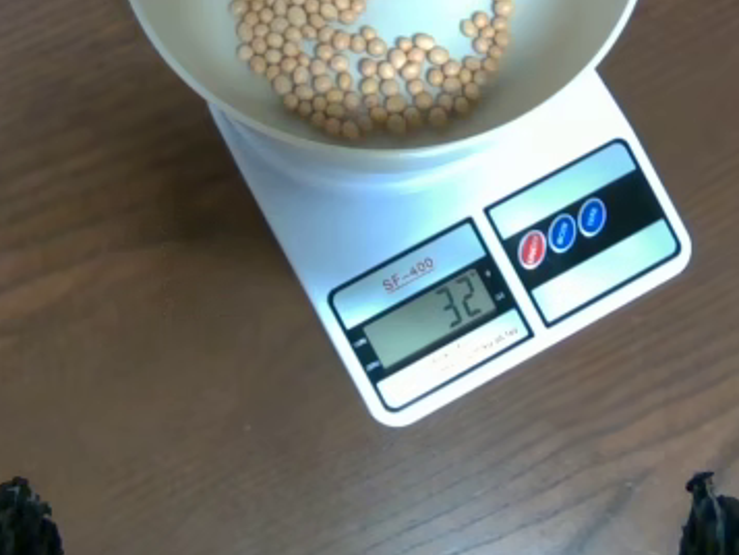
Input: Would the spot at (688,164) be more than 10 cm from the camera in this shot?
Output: Yep.
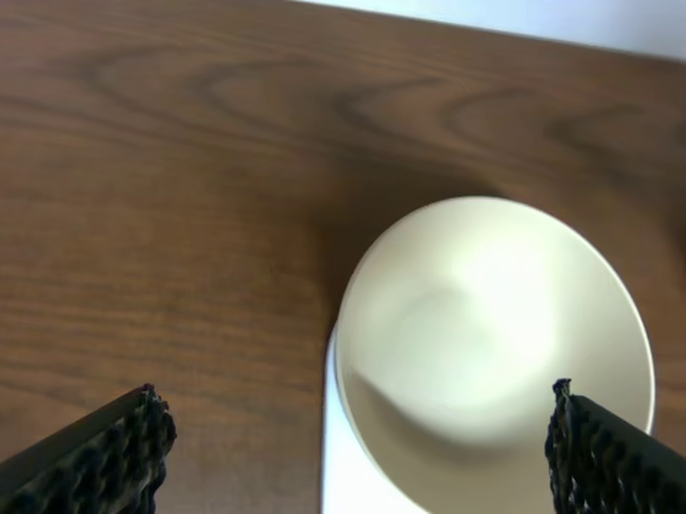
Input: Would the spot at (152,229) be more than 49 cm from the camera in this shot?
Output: Nope.
